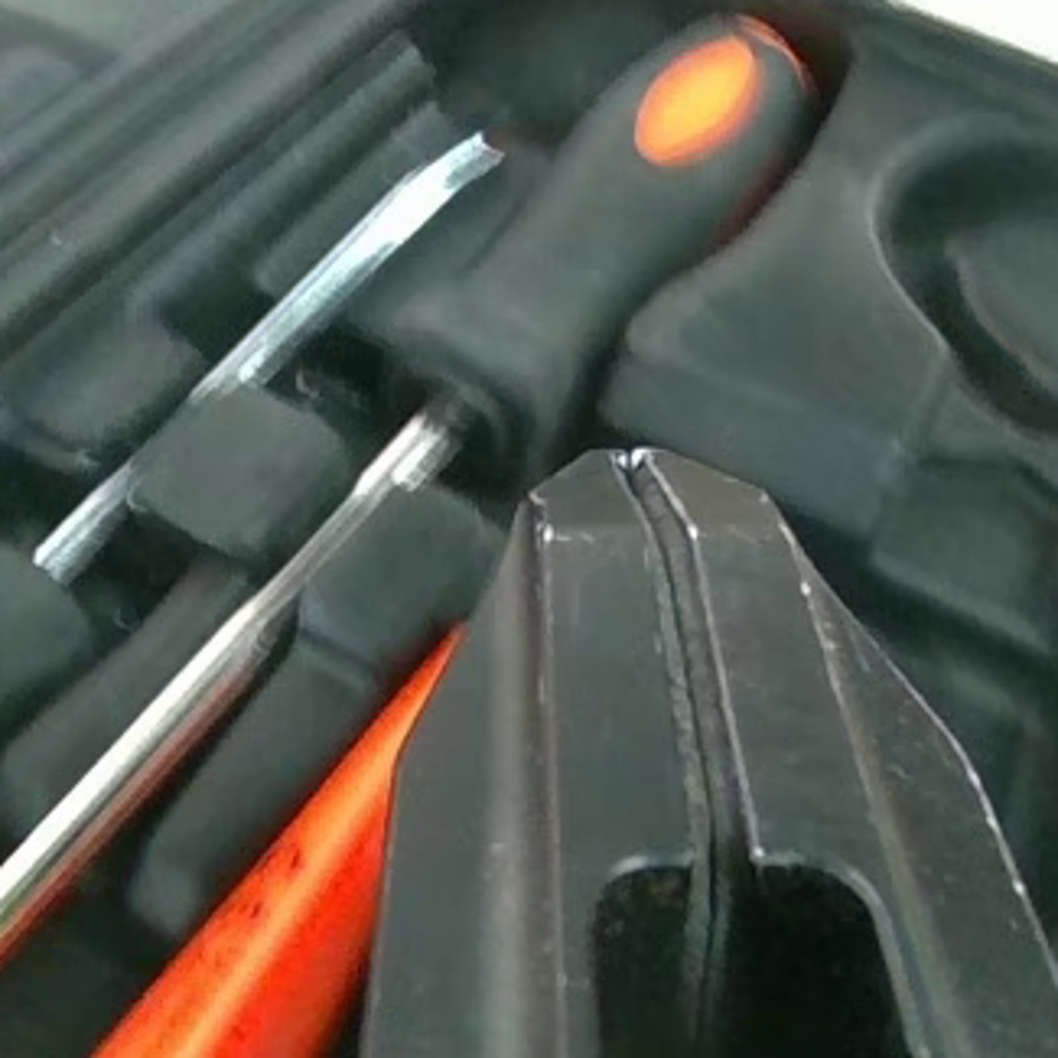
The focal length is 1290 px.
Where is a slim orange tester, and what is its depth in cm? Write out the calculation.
Location: (255, 952)
Endpoints: (214, 912), (344, 1020)
Size in pixels = √((344 - 214)² + (1020 - 912)²) = 169 px
True size ≈ 1.3 cm
Distance from the camera = focal length · true size / size in pixels = 1290 · 1.3 / 169 = 9.9 cm
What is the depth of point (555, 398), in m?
0.131
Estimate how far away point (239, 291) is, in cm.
14.3
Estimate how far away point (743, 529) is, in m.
0.079
